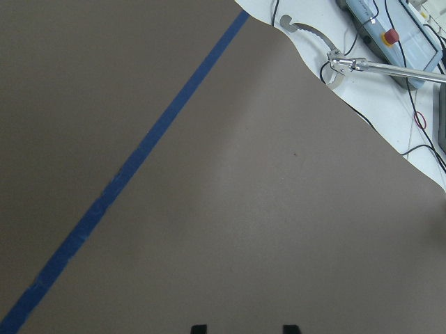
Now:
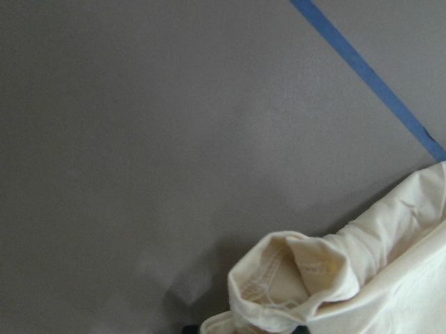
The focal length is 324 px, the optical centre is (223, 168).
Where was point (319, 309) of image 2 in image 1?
out of view
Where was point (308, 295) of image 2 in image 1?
out of view
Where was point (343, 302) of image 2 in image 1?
out of view
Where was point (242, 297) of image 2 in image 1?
out of view
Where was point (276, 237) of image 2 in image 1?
out of view
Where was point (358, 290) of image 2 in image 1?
out of view
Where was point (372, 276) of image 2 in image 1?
out of view
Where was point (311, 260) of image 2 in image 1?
out of view
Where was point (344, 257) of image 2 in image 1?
out of view
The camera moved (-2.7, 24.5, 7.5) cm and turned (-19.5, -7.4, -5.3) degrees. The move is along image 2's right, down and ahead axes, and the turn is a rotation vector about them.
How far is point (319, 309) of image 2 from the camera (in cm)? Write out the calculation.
Same point in image 1: out of view, so can't triangulate
Depth ≈ 15.3 cm
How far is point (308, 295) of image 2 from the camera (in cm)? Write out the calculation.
Same point in image 1: out of view, so can't triangulate
Depth ≈ 15.4 cm
